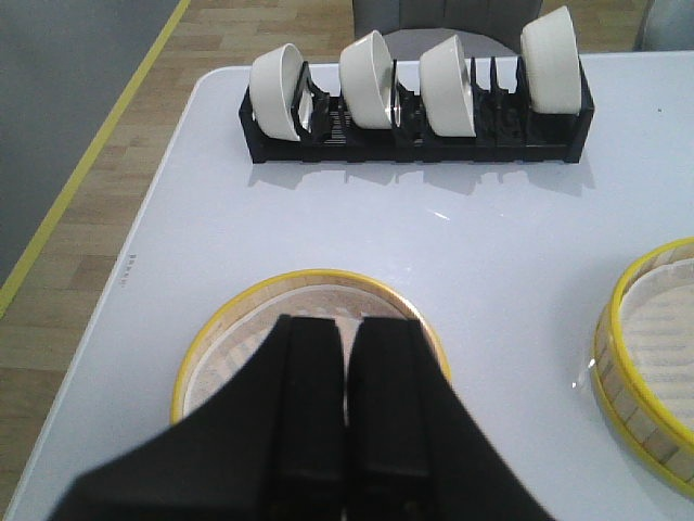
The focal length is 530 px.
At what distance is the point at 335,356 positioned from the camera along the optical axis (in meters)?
0.099

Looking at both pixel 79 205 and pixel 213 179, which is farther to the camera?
pixel 79 205

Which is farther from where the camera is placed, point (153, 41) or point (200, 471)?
point (153, 41)

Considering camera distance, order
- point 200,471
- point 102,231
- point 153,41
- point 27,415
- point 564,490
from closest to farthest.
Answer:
point 200,471, point 564,490, point 27,415, point 102,231, point 153,41

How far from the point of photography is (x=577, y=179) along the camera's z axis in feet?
2.025

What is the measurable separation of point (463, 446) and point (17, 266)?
6.390ft

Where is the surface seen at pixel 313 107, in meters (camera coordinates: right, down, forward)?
(-0.045, -0.171, 0.709)

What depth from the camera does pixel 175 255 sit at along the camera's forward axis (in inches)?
23.57

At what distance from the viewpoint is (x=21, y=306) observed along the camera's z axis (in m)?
1.647

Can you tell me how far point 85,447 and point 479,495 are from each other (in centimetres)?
49.1

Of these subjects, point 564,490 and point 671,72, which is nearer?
point 564,490

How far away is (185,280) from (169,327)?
0.188 feet

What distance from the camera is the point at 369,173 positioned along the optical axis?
65.8 cm

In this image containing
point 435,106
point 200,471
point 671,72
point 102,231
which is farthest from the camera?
point 102,231

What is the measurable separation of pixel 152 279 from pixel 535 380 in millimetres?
400

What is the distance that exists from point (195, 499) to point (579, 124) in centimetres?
62.5

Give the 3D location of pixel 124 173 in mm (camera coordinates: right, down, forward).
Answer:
(-843, -238, 2016)

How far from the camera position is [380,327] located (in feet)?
0.365

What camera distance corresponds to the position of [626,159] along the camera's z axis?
632mm

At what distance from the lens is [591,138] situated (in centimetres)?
66.1

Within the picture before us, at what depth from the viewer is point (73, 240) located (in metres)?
1.810

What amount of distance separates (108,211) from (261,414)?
6.545ft

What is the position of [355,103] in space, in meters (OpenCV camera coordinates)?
(0.009, -0.157, 0.631)
